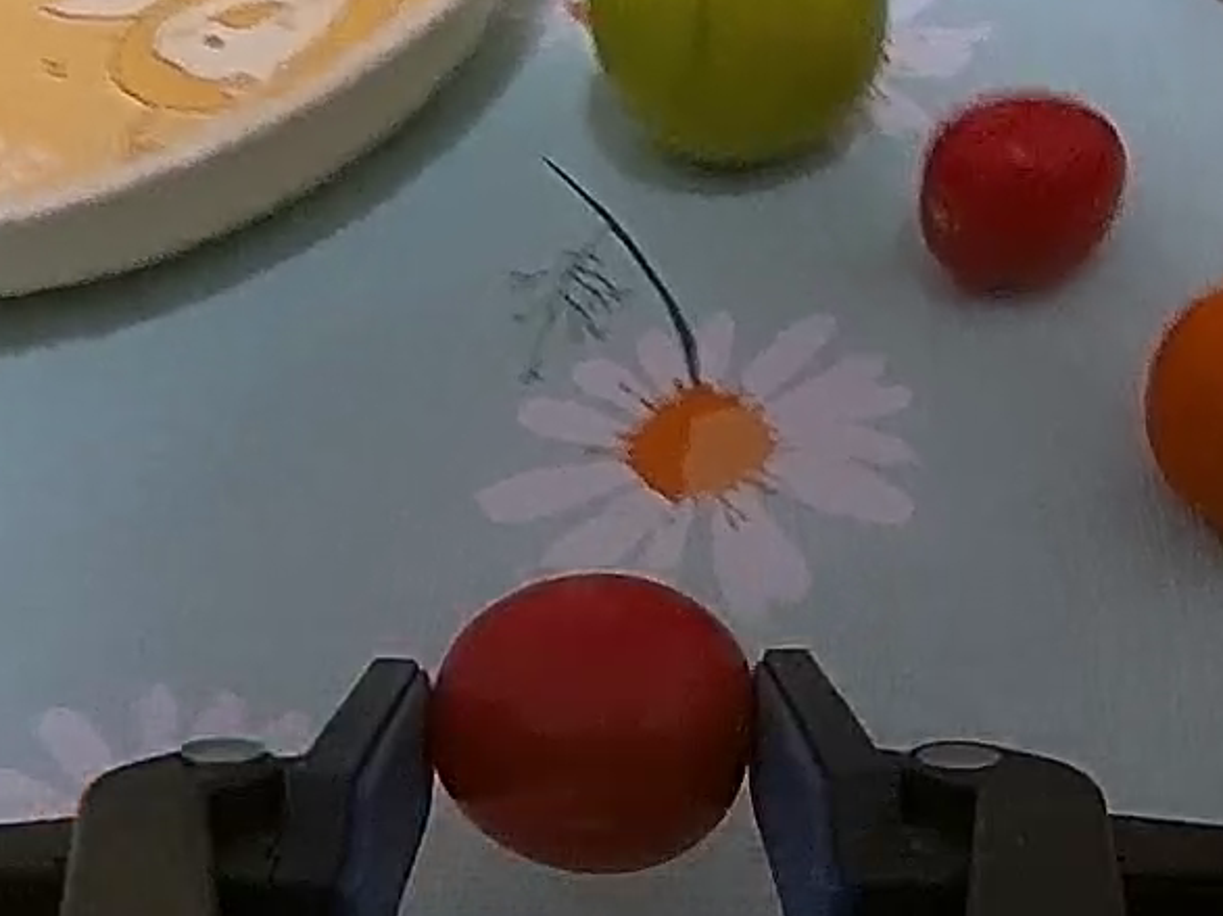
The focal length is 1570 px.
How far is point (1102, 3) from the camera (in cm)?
30.0
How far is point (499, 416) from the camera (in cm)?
24.2
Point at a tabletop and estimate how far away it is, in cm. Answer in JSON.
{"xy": [195, 443], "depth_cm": 24.8}
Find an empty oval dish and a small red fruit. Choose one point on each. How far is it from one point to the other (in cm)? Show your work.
Empty oval dish: pixel (120, 36), depth ≈ 33.6 cm
Small red fruit: pixel (593, 722), depth ≈ 13.7 cm
Gap across the image ≈ 14.9 cm
Depth gap = 33.6 - 13.7 = 19.9 cm
Distance = √(gap across the image² + depth gap²) = √(14.9² + 19.9²) = 24.9 cm
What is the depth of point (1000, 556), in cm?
20.7
